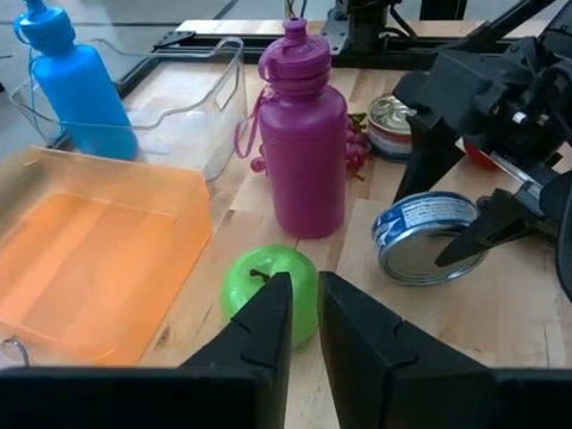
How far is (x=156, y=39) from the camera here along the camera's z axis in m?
2.998

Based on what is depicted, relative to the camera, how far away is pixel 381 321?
0.075 m

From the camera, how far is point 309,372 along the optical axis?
29.7cm

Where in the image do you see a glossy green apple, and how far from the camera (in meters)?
(302, 265), 0.289 meters

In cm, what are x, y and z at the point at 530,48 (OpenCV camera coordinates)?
(15.2, -10.3, 24.5)

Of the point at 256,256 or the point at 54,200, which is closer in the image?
the point at 256,256

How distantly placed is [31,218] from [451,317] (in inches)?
18.20

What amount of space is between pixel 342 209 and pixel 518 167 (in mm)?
163

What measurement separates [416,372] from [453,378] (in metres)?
0.014

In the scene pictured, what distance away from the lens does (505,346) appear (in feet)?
0.977

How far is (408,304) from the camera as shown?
0.329 meters

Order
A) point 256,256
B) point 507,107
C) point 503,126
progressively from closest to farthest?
point 507,107
point 503,126
point 256,256

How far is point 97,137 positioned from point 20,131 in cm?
225.5

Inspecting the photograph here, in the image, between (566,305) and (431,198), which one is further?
(566,305)

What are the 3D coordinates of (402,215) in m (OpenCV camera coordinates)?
(0.088, 0.000, 0.297)

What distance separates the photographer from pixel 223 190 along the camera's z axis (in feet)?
1.477

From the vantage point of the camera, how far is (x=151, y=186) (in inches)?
15.89

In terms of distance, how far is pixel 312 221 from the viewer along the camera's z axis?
36.8cm
